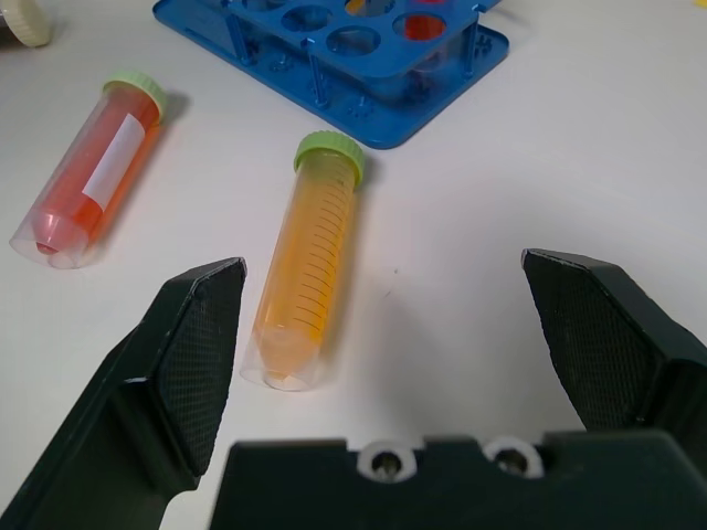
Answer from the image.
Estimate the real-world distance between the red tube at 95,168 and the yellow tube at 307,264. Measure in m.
0.127 m
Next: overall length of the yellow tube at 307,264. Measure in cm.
11.7 cm
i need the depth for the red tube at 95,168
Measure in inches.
8.5 in
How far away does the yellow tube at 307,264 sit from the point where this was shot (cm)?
17.3 cm
